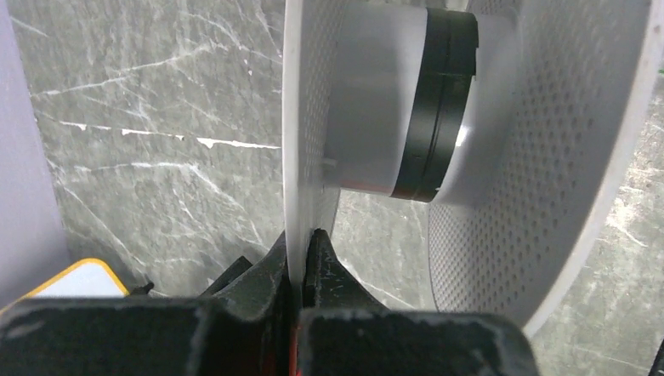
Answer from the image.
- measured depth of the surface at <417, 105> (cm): 13.3
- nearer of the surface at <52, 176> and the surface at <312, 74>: surface at <312, 74>
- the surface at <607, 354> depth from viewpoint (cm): 30.5
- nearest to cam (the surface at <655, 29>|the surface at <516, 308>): surface at <655, 29>
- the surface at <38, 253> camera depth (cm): 51.3
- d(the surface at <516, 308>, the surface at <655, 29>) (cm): 7.2
